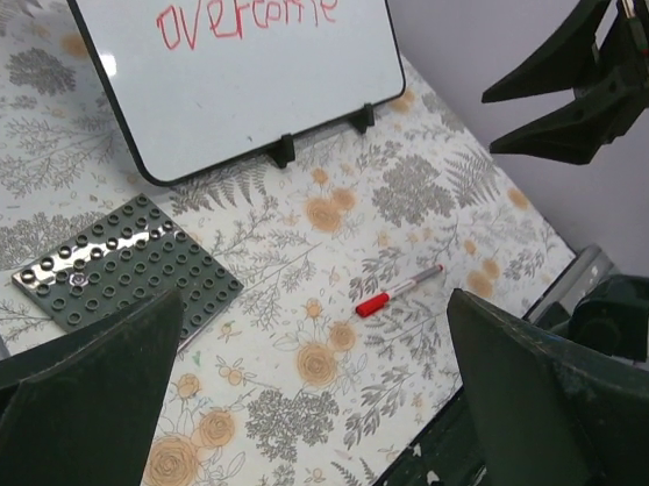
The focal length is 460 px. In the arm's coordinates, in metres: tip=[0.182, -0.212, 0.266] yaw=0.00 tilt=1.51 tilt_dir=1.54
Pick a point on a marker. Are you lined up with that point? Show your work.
Marker: pixel (377, 302)
Where the gripper would land if lowered vertically: (164, 449)
Error right in the image ~ 0.182 m
Error up in the image ~ 0.157 m
Image right, in the arm's axes = (cos(yaw), sin(yaw)) = (cos(0.00), sin(0.00)) = (1.000, 0.000)
Image up, in the arm's axes = (-sin(yaw), cos(yaw)) = (0.000, 1.000)
Move = error right * image right + error up * image up = 0.182 * (1.000, 0.000) + 0.157 * (0.000, 1.000) = (0.182, 0.157) m
Target = tip + move = (0.182, -0.212) + (0.182, 0.157) = (0.364, -0.055) m
Distance to move = sqrt(0.182**2 + 0.157**2) = 0.240 m
Lined up (within 0.02 m)? 0.240 >= 0.02, so no
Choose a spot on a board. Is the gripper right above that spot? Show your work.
Board: pixel (221, 58)
Where the gripper would land if lowered vertically: (164, 449)
Error right in the image ~ -0.032 m (measured parallel to the ground, though from here the point appears right of the landing spot)
Error up in the image ~ 0.341 m
Image right, in the arm's axes = (cos(yaw), sin(yaw)) = (cos(0.00), sin(0.00)) = (1.000, 0.000)
Image up, in the arm's axes = (-sin(yaw), cos(yaw)) = (0.000, 1.000)
Move = error right * image right + error up * image up = -0.032 * (1.000, 0.000) + 0.341 * (0.000, 1.000) = (-0.032, 0.341) m
Target = tip + move = (0.182, -0.212) + (-0.032, 0.341) = (0.150, 0.129) m
Distance to move = sqrt((-0.032)**2 + 0.341**2) = 0.342 m
Lined up (within 0.02 m)? 0.342 >= 0.02, so no
